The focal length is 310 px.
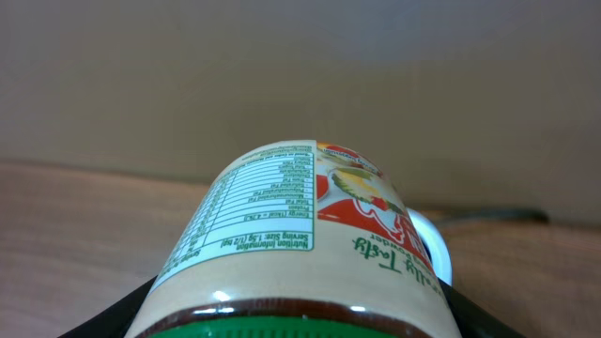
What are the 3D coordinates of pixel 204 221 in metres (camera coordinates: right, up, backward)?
(-0.022, -0.012, -0.071)

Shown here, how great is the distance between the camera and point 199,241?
0.210 feet

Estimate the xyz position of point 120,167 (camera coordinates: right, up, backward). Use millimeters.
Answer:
(-200, 0, -342)

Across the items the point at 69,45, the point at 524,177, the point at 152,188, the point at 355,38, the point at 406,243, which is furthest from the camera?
the point at 152,188

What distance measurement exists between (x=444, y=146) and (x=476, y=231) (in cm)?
7.8

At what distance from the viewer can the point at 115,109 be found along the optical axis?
258mm

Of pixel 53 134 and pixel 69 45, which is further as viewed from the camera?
pixel 53 134

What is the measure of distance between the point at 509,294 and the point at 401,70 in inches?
6.06

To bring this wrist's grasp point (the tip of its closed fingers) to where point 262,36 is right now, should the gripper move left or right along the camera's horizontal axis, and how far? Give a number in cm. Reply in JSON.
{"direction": "left", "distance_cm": 1.9}

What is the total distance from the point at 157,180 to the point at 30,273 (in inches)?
5.28

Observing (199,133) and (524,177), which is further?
(199,133)

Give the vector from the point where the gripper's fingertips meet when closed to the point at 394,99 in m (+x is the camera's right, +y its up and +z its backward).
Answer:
(0.055, 0.073, -0.076)

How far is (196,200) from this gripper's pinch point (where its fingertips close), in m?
0.22

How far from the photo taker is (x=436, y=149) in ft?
0.62

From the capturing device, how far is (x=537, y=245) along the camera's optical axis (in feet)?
0.67

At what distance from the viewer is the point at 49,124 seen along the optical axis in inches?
12.41

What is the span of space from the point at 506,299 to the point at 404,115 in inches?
5.16

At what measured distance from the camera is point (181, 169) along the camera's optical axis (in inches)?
11.98

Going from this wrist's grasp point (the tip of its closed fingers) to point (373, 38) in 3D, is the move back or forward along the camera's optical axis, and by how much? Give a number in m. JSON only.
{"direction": "forward", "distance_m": 0.053}

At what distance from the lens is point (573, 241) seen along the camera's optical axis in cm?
20.1

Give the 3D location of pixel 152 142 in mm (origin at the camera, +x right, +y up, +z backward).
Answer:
(-135, 24, -282)

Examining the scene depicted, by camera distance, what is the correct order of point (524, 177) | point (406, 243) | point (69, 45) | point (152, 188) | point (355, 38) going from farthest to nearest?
1. point (152, 188)
2. point (69, 45)
3. point (524, 177)
4. point (355, 38)
5. point (406, 243)

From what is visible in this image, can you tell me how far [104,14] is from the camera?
0.605 ft

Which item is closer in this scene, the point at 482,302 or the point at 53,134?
the point at 482,302

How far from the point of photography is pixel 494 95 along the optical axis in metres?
0.15

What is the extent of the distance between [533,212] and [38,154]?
0.53 metres

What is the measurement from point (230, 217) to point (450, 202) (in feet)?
0.67
